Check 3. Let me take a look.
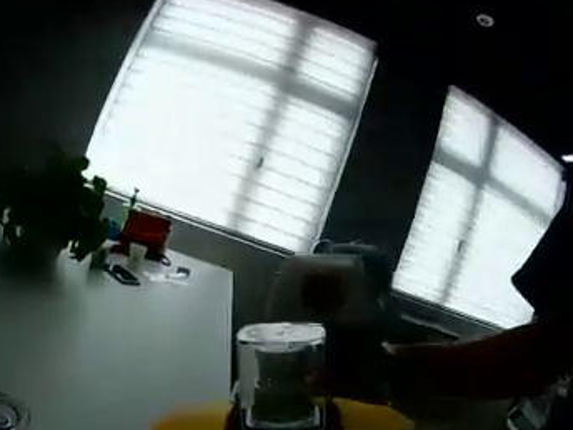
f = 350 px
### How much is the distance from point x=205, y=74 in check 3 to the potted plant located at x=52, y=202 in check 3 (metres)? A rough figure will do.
Roughly 1.9 m.

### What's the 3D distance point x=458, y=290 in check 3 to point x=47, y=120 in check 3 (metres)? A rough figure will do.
Roughly 3.6 m.

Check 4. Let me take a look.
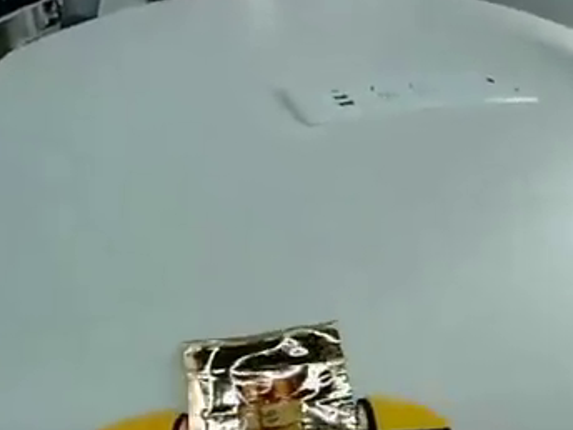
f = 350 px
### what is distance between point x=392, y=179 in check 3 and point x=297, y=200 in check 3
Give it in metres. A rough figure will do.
Roughly 0.7 m.

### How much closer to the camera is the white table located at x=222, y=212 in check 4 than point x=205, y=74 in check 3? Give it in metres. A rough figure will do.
2.2 m.

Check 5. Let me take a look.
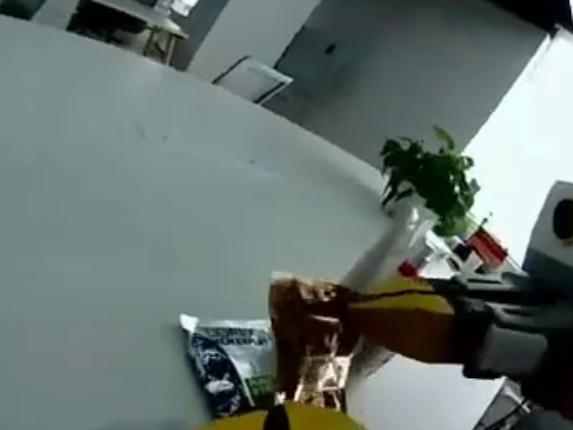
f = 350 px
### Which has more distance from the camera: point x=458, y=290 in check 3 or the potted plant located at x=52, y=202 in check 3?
Point x=458, y=290 in check 3.

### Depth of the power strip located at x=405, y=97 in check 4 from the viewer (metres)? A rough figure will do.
Roughly 0.3 m.

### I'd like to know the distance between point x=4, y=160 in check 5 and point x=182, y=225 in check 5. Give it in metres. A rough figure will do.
Roughly 0.2 m.

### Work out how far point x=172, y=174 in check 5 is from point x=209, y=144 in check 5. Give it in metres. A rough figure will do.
Roughly 0.2 m.

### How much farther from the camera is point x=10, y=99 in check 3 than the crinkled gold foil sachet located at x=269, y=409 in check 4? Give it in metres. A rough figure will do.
1.9 m.

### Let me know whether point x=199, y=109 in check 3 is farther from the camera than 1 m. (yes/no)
Yes.

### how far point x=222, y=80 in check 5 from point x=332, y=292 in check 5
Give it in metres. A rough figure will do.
Roughly 1.2 m.

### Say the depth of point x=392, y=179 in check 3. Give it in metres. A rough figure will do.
Roughly 2.6 m.

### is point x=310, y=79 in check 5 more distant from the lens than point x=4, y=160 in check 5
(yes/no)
Yes.

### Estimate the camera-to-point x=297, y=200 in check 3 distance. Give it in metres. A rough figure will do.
Roughly 2.5 m.

